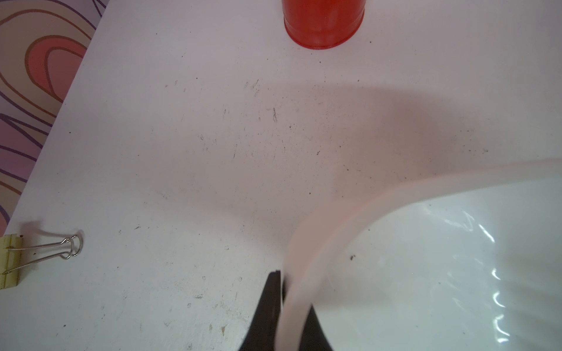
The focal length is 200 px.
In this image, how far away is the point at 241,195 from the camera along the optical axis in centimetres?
20.1

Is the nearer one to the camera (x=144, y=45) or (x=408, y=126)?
(x=408, y=126)

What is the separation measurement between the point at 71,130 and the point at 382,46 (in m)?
0.396

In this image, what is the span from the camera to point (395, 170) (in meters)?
0.179

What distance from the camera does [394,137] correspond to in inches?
7.32

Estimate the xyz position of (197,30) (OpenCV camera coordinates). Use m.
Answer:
(-0.111, -0.182, 0.262)

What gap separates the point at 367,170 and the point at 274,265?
0.119 meters

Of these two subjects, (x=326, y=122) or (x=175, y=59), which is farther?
(x=175, y=59)

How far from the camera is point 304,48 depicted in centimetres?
22.5

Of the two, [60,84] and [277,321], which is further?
[60,84]

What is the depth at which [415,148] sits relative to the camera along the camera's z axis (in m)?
0.180

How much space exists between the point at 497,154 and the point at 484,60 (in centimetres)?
8.9

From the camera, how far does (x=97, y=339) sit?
0.643 feet

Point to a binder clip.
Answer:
[45,253]

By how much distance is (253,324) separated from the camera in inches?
2.56

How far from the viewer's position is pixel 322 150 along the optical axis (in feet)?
0.643

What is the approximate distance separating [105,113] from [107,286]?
0.650 ft

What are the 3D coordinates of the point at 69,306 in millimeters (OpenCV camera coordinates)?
(-221, 128, 209)
